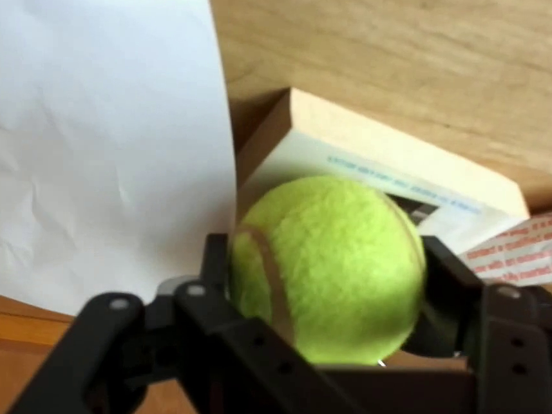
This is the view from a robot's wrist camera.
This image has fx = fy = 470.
The spot at (117, 29) lies at roughly 0.127 m from the camera.
Between the spot at (117, 29) and the spot at (401, 103), the distance is 0.090 m.
Between the spot at (395, 197) and the spot at (134, 33), the object deeper in the scene is the spot at (395, 197).
The spot at (150, 102) lies at a distance from the spot at (360, 28) of about 0.065 m.
The range from the camera to the spot at (401, 103) is 0.156 m.
From the camera's viewpoint, the closer of the spot at (236, 179) and the spot at (150, 102) is the spot at (150, 102).
The estimated distance from the spot at (236, 179) to the spot at (134, 33) is 0.063 m.
